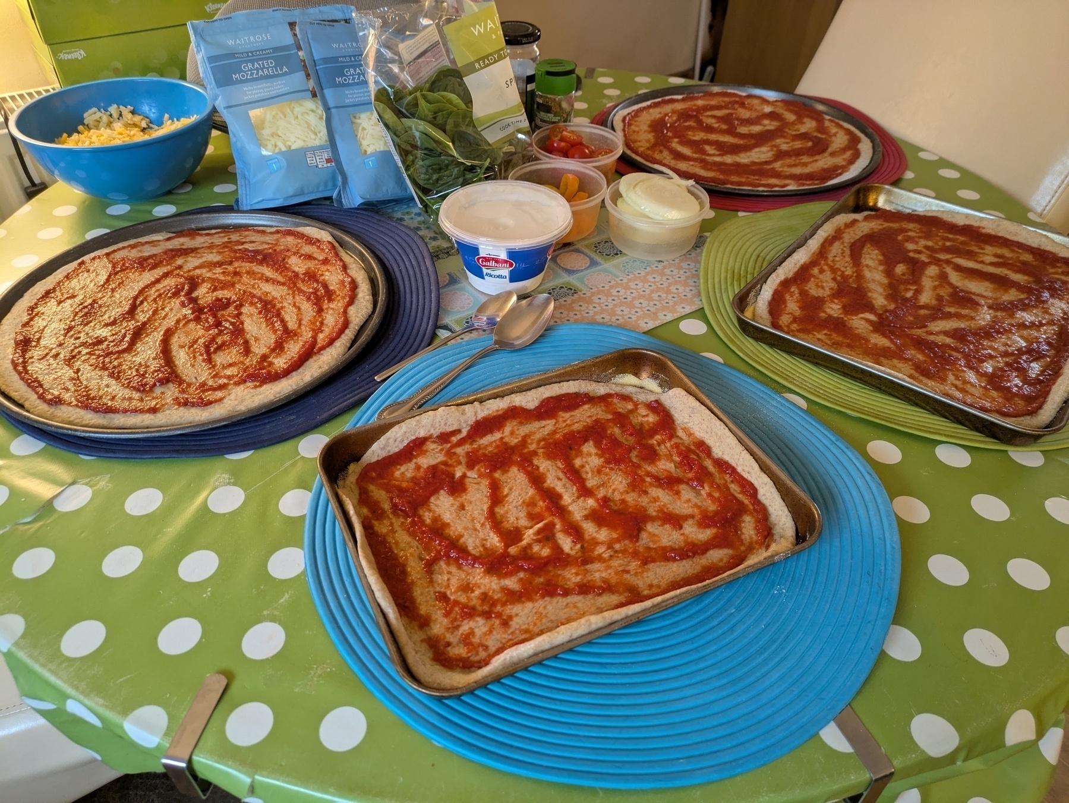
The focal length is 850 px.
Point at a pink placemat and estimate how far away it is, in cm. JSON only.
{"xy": [776, 202], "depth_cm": 93.6}
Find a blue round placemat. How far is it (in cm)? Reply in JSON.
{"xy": [677, 654], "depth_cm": 50.3}
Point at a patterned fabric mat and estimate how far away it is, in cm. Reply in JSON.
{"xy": [585, 260], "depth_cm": 85.0}
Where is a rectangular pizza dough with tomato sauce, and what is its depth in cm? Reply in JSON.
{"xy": [551, 520], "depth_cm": 57.9}
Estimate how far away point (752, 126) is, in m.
1.08
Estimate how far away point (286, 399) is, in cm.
65.3
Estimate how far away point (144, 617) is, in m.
0.52
